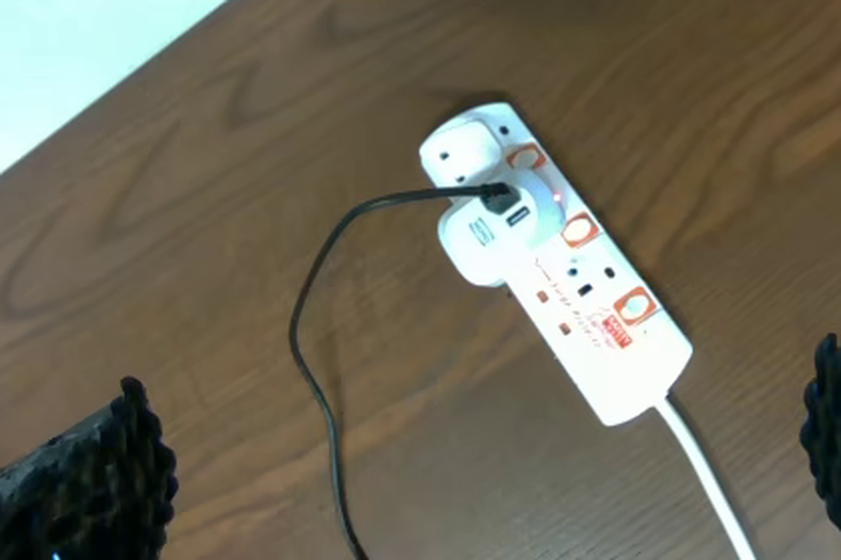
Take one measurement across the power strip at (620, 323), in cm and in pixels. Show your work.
Actual size ≈ 6.5 cm
Edges: (565, 365), (655, 297)
Size in pixels = √((655 - 565)² + (365 - 297)²) = 113 px
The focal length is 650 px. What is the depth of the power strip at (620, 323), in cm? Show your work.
Distance from the camera = focal length · actual size / size in pixels = 650 · 6.5 / 113 = 37.4 cm
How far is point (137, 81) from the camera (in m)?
0.53
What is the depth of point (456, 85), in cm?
45.5
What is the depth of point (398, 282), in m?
0.43
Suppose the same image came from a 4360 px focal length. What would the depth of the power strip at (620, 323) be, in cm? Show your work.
Distance from the camera = focal length · actual size / size in pixels = 4360 · 6.5 / 113 = 250.8 cm
